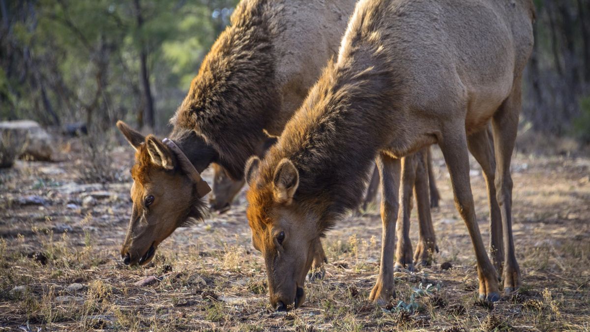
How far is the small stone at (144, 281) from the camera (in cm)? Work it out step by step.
Endpoints: (134, 285), (157, 277)
True span ≈ 22.8 cm
Span in pixels = √((157 - 134)² + (285 - 277)²) = 24 px
Focal length ≈ 1200 px
Depth = focal length · true span / span in pixels = 1200 · 22.8 / 24 = 1140.0 cm
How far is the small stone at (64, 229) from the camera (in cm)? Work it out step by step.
Endpoints: (53, 228), (73, 228)
True span ≈ 24.8 cm
Span in pixels = 73 - 53 = 20 px
Depth = focal length · true span / span in pixels = 1200 · 24.8 / 20 = 1488.0 cm
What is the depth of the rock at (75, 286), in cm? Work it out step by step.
Endpoints: (67, 287), (84, 286)
True span ≈ 15.7 cm
Span in pixels = √((84 - 67)² + (287 - 286)²) = 17 px
Depth = focal length · true span / span in pixels = 1200 · 15.7 / 17 = 1108.2 cm
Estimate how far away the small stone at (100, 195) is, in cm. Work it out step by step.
Endpoints: (89, 195), (111, 195)
True span ≈ 33.8 cm
Span in pixels = 111 - 89 = 22 px
Depth = focal length · true span / span in pixels = 1200 · 33.8 / 22 = 1843.6 cm
